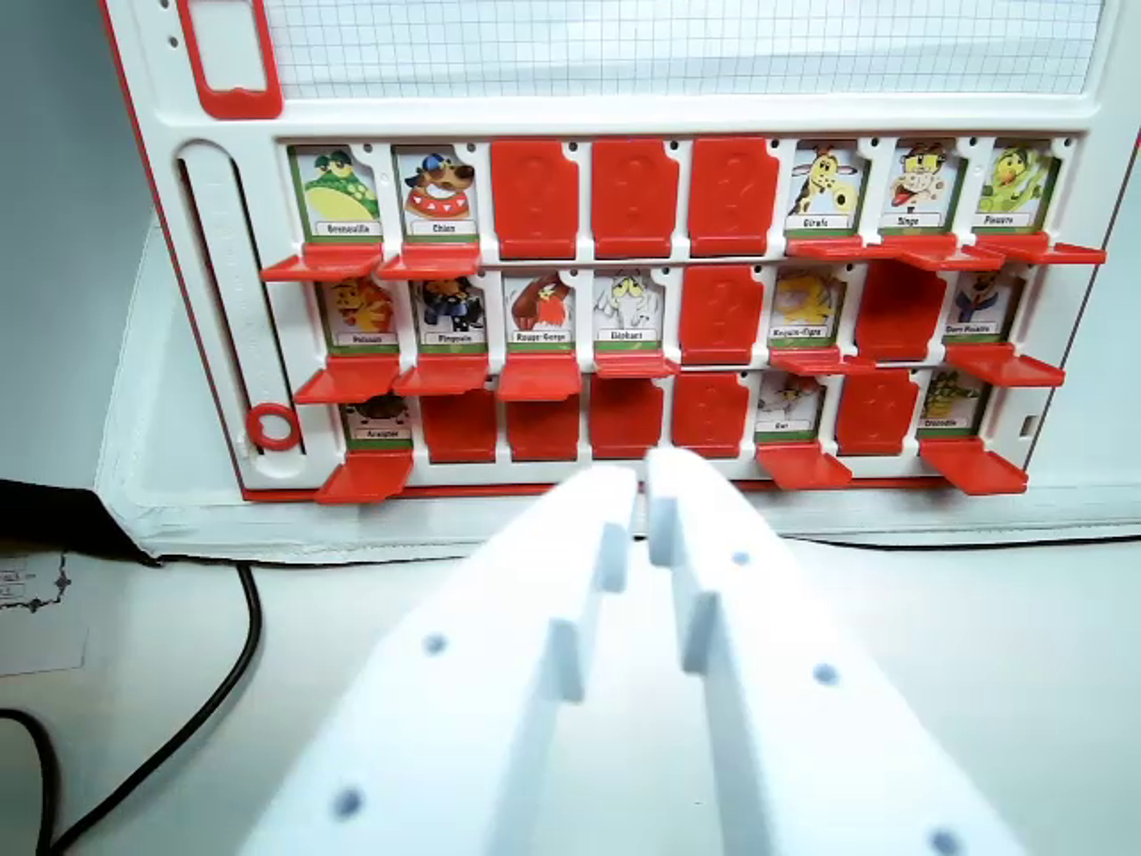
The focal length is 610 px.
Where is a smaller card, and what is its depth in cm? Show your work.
Pixel: (790, 402)
Opposite edges: (759, 405), (819, 413)
Size in the image = sqrt((819 - 759)^2 + (413 - 405)^2) = 61 px
Physical size ≈ 2.5 cm
Distance from the camera = focal length * physical size / size in the image = 610 * 2.5 / 61 = 25.0 cm
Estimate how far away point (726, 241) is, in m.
0.21
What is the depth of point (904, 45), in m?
0.19
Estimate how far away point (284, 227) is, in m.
0.20
